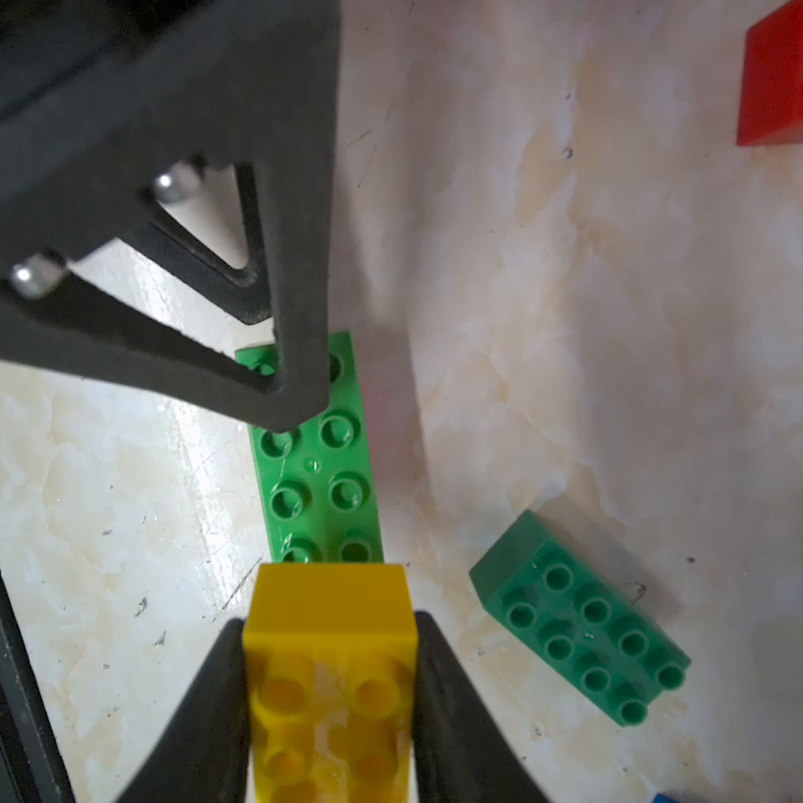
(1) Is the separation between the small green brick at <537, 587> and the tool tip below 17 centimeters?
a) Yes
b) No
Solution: a
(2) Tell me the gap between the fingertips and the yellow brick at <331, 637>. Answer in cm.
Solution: 1.6 centimeters
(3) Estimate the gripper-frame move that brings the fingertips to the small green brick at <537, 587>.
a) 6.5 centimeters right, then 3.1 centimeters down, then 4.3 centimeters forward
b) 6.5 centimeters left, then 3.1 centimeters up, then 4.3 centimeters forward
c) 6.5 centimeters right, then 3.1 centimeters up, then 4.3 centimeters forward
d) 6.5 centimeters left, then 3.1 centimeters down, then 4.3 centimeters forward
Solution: a
